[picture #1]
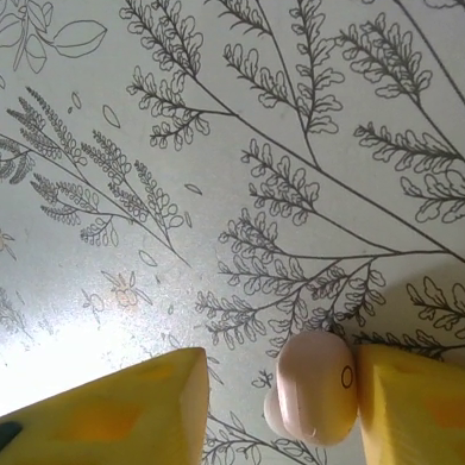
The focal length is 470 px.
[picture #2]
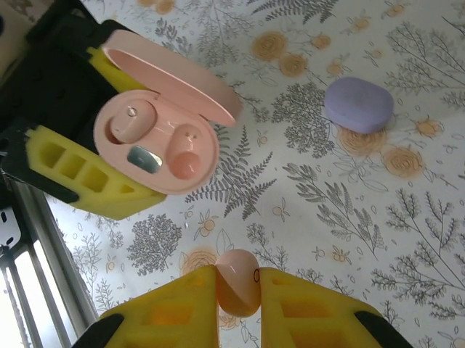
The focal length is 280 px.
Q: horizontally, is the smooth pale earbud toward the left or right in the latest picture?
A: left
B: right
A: A
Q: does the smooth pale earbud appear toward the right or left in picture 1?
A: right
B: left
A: A
